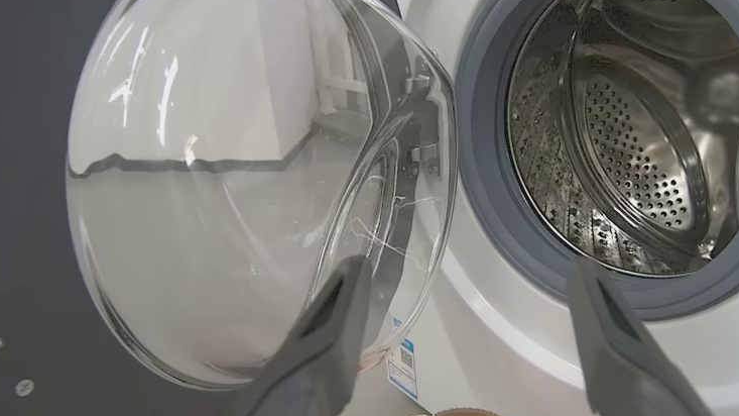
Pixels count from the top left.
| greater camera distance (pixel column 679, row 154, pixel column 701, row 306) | pixel column 679, row 154 |
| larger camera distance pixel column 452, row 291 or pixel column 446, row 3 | pixel column 452, row 291 |
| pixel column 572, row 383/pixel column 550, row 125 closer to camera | pixel column 572, row 383 |
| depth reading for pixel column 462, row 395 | 0.62 metres |
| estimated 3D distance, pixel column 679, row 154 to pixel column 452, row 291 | 0.39 metres |
